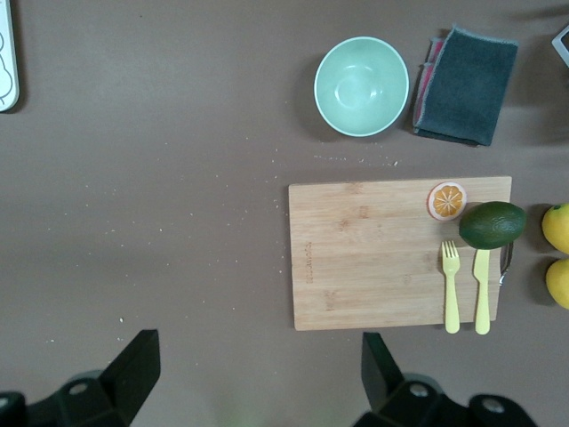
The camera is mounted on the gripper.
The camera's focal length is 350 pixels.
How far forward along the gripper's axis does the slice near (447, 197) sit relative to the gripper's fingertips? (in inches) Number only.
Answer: 13.5
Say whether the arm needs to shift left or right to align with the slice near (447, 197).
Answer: right
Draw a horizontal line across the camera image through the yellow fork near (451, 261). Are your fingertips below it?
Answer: yes
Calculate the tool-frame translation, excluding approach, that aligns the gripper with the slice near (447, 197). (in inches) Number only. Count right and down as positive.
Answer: (9.8, -1.8)
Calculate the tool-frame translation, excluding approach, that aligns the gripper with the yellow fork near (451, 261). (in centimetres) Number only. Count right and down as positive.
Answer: (26.2, 5.2)
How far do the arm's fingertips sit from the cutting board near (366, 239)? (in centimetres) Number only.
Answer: 38.0
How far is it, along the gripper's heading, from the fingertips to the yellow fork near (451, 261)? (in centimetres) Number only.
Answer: 34.7
